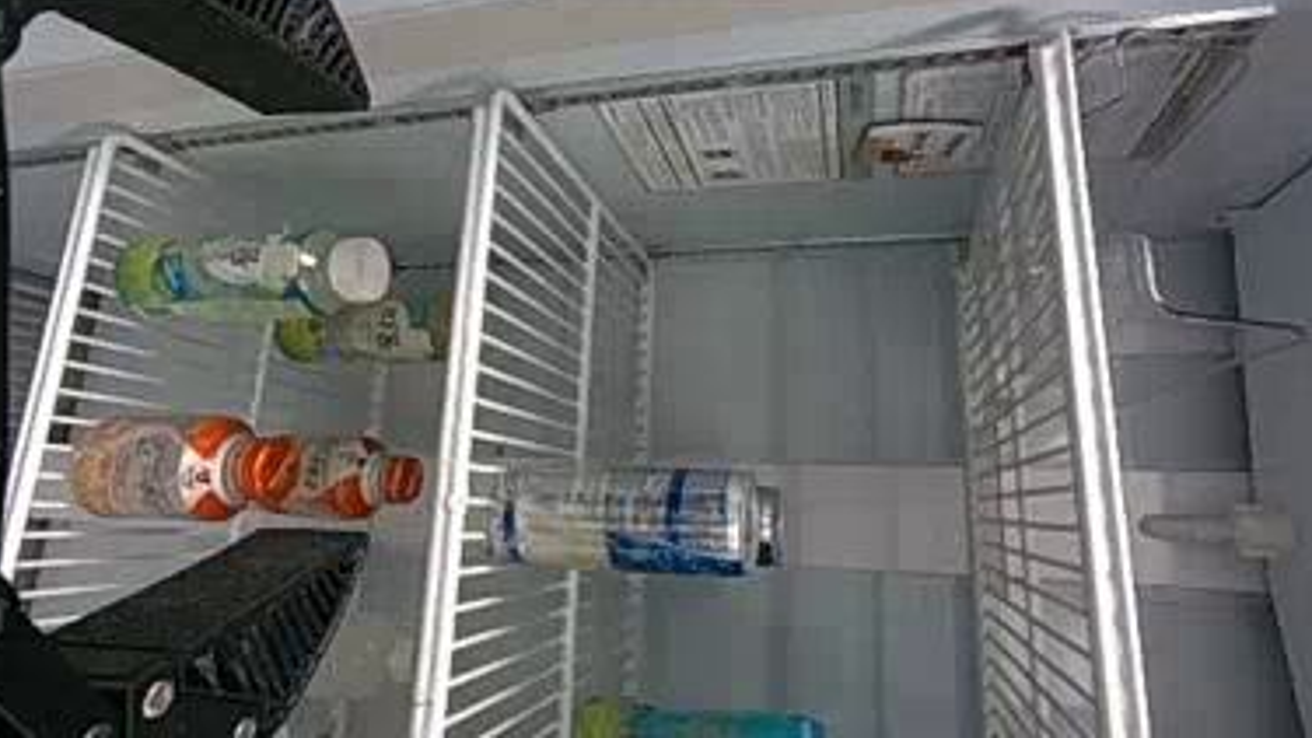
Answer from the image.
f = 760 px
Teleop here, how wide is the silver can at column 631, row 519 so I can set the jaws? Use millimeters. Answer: 48 millimeters
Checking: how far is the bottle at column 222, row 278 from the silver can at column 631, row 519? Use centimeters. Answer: 30.0 centimeters
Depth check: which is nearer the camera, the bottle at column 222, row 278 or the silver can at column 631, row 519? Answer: the silver can
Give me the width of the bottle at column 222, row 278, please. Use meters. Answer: 0.052 meters
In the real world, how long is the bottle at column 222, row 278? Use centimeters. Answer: 18.5 centimeters
